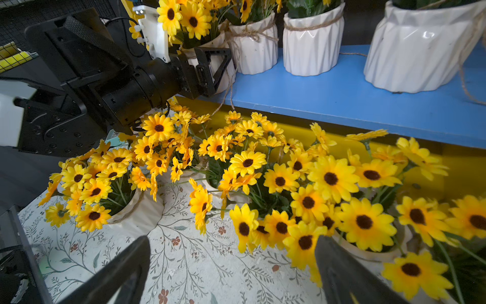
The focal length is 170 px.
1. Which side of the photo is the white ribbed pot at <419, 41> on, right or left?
right
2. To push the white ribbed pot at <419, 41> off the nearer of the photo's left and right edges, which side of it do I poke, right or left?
left
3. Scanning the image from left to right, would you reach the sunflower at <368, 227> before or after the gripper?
after
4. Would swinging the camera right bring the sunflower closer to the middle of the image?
yes
